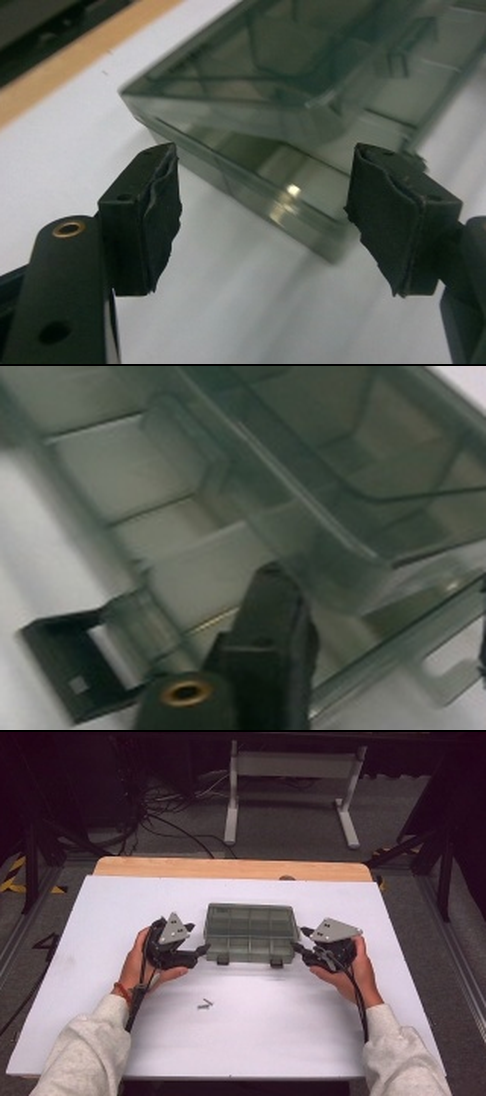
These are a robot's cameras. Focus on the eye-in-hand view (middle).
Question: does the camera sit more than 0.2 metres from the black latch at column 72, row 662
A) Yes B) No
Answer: B

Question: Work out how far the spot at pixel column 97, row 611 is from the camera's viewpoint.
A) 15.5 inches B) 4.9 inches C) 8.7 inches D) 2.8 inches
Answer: B

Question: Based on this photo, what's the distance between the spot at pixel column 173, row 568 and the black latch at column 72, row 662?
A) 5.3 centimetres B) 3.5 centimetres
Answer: B

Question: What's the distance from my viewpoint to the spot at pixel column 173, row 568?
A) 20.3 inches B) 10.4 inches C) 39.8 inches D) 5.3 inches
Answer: D

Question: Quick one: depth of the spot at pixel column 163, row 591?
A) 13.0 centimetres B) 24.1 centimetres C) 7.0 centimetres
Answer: A

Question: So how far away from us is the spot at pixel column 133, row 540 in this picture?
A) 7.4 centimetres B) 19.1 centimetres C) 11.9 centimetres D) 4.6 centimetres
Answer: B

